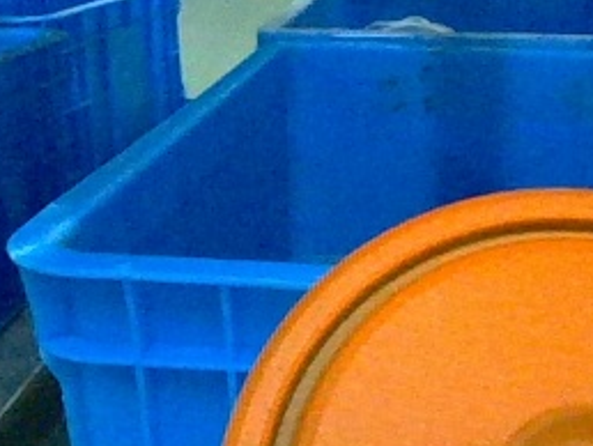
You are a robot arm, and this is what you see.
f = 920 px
<question>Between pixel 88,371 and pixel 104,74, what's closest to the camera?</question>
<answer>The nearer one is pixel 88,371.</answer>
<question>how far away is pixel 329,221 from the camera in this shot
(in centimeters) A rough figure will do.</question>
<answer>66 centimeters, roughly.</answer>
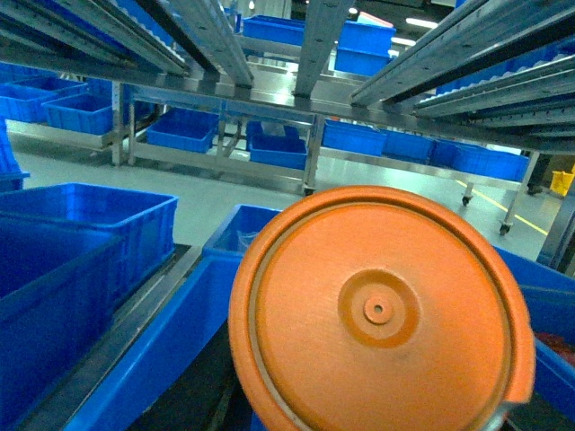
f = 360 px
<question>Between pixel 64,30 and pixel 551,74, what's closest to the camera?</question>
<answer>The nearer one is pixel 551,74.</answer>
<question>how far away is the orange cap at 377,310 from the camera in this shot
(in centimeters) A rough figure will do.</question>
<answer>6 centimeters, roughly.</answer>
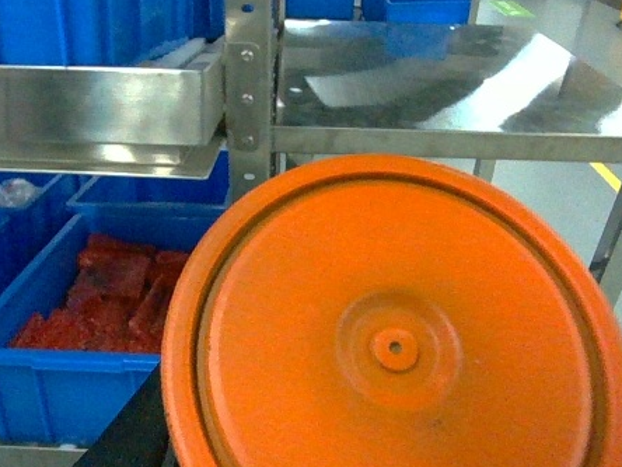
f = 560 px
<question>Between the round orange cap at 398,351 and the tabletop at 470,91, what's closest to the camera?</question>
<answer>The nearer one is the round orange cap.</answer>
<question>how far away is pixel 185,167 from the camera in this shot
(in centimeters) A rough figure will do.</question>
<answer>54 centimeters, roughly.</answer>
